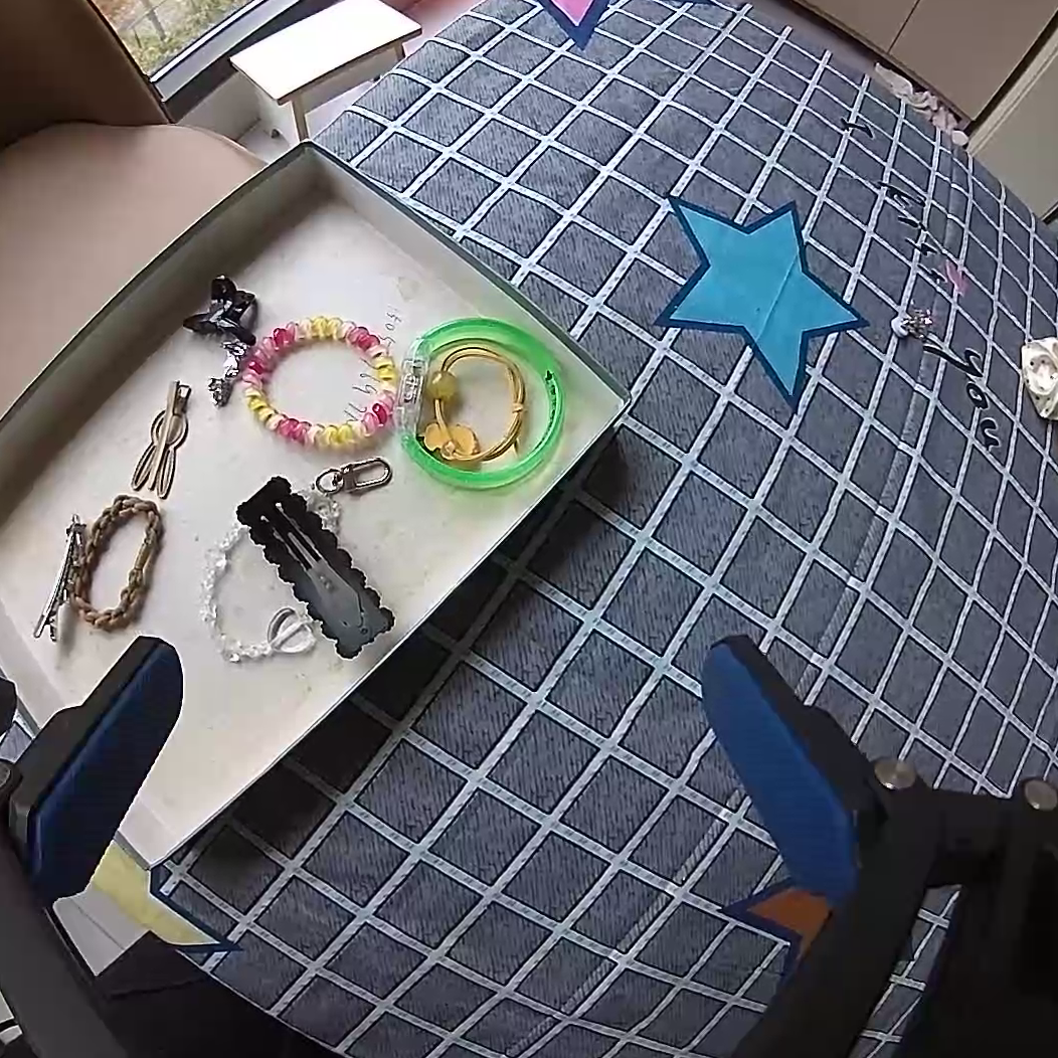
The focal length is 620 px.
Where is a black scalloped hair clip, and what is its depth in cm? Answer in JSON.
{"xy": [286, 527], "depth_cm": 25.8}
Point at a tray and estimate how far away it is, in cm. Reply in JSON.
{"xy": [314, 236], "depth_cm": 30.6}
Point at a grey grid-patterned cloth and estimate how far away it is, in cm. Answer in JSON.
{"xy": [493, 872], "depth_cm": 23.3}
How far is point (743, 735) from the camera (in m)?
0.092
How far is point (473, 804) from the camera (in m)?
0.242
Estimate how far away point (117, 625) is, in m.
0.259
